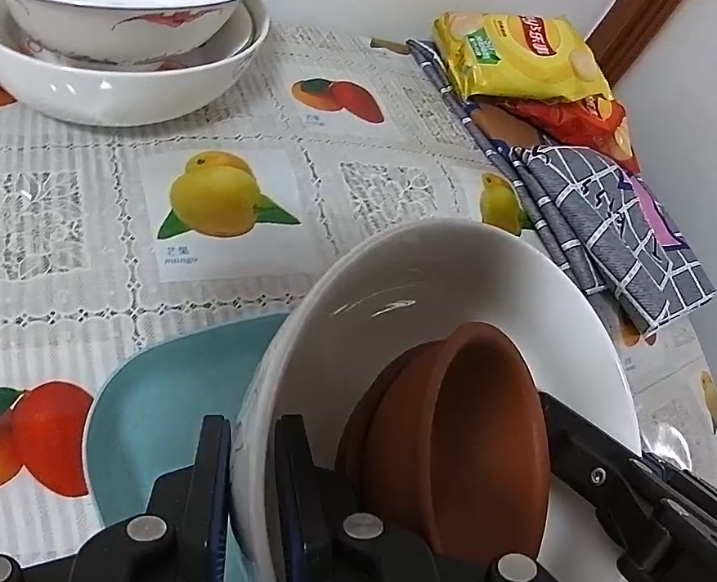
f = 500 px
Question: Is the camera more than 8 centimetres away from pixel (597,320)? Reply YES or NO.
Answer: YES

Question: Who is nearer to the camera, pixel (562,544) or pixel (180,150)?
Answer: pixel (562,544)

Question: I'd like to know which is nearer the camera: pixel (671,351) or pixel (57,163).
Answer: pixel (57,163)

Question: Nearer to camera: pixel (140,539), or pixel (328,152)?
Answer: pixel (140,539)

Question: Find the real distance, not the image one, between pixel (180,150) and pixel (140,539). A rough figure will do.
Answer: 26 centimetres

